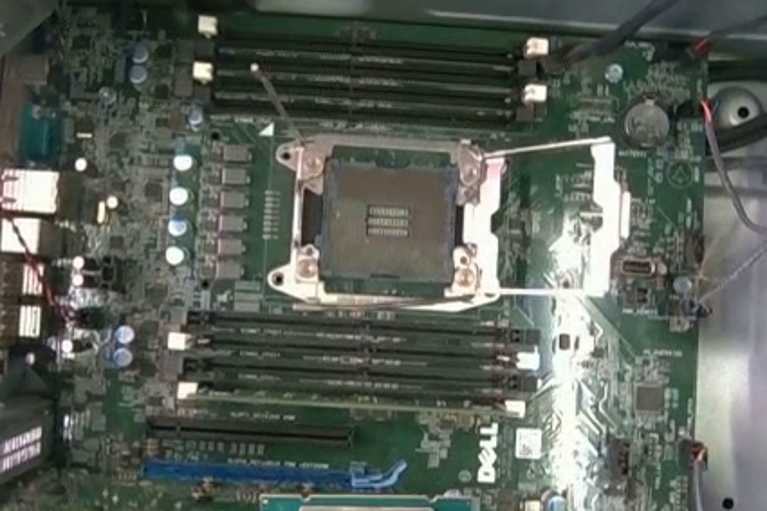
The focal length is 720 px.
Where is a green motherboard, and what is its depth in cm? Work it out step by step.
Location: (372, 257)
Edge pixels: (64, 328), (695, 341)
Size in pixels = √((695 - 64)² + (341 - 328)²) = 631 px
Physical size ≈ 28.2 cm
Distance = focal length · physical size / size in pixels = 720 · 28.2 / 631 = 32.2 cm
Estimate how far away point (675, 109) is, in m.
0.324
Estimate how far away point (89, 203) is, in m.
0.317
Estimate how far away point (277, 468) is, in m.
0.313
